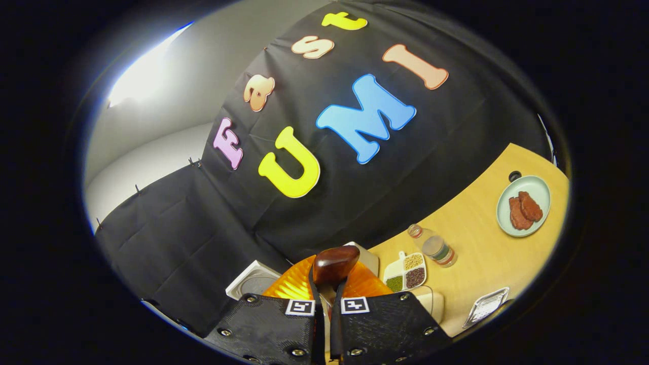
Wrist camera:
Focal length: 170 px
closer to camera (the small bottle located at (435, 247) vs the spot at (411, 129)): the small bottle located at (435, 247)
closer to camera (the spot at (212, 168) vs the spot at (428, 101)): the spot at (428, 101)
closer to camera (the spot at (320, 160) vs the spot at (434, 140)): the spot at (434, 140)
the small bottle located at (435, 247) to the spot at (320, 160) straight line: 62cm
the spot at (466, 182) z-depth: 53cm
